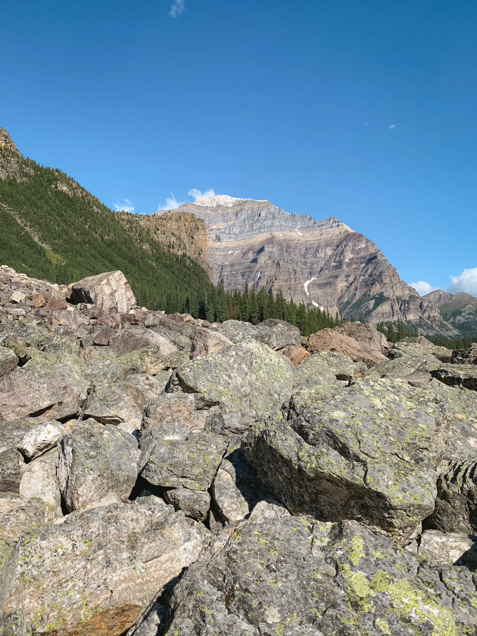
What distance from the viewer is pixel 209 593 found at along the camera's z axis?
488 cm

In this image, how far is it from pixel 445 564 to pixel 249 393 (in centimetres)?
734

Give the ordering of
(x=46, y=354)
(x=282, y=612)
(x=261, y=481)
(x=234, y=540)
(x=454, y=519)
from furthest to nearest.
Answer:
(x=46, y=354) > (x=261, y=481) > (x=454, y=519) > (x=234, y=540) > (x=282, y=612)

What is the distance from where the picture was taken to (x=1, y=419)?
1182 cm

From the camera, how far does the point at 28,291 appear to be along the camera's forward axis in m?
41.0

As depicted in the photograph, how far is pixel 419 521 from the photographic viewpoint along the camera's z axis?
646cm

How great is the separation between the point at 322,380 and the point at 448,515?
7466 millimetres

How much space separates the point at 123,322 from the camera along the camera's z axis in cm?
3356

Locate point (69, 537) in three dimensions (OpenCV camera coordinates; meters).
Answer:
(-2.82, 3.68, 6.27)

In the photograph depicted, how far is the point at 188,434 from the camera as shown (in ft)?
33.5

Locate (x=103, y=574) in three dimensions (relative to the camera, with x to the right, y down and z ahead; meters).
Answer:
(-2.13, 4.05, 5.91)

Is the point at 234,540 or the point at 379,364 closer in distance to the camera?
the point at 234,540

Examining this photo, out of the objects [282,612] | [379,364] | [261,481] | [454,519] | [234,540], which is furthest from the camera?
[379,364]

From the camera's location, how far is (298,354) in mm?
20703

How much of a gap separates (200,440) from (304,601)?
5.19 m

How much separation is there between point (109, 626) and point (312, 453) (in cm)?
419

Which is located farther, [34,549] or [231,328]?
[231,328]

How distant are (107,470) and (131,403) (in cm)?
473

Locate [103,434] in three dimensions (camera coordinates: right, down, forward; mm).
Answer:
(-3372, 2908, 9359)

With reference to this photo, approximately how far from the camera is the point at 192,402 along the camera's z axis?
11.7m

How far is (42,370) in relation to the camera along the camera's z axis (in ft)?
42.7

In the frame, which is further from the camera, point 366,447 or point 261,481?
point 261,481

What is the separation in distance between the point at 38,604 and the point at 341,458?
528 cm
